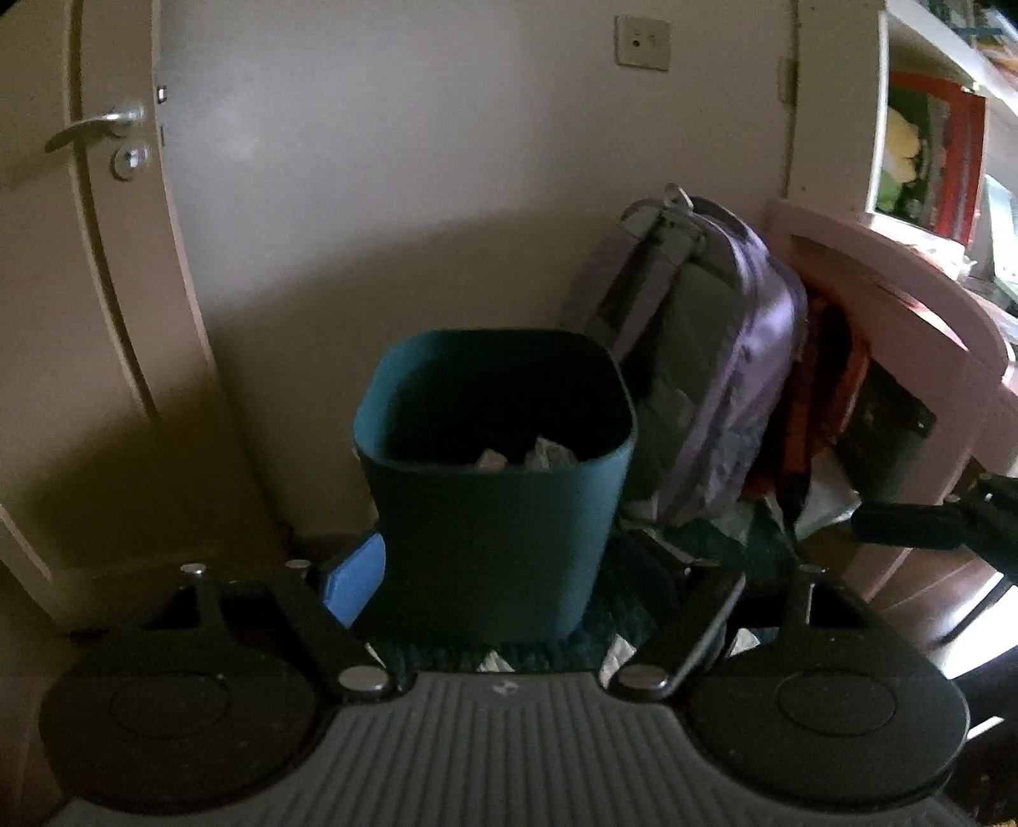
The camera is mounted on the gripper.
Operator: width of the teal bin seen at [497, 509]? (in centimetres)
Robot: 19.6 centimetres
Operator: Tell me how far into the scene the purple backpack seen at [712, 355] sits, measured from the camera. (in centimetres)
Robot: 47.8 centimetres
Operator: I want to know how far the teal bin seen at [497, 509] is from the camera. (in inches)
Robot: 13.5 inches
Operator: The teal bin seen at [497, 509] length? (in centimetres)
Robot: 34.8 centimetres
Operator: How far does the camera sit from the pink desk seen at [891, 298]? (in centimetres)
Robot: 46.1 centimetres
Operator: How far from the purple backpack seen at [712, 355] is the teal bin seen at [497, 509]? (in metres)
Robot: 0.297 metres
